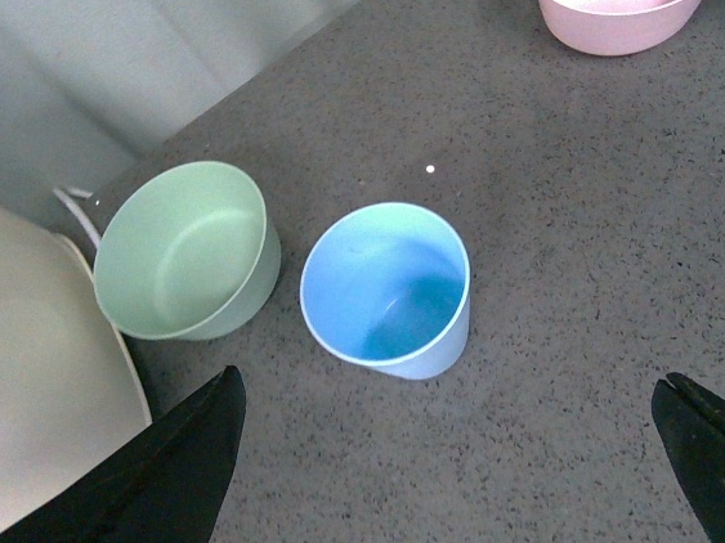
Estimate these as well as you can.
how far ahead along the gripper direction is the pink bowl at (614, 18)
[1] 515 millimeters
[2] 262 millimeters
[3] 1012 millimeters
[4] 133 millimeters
2
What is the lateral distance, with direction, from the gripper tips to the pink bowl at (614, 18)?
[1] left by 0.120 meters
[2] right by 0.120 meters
2
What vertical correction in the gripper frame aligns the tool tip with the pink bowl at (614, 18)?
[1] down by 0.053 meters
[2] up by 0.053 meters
2
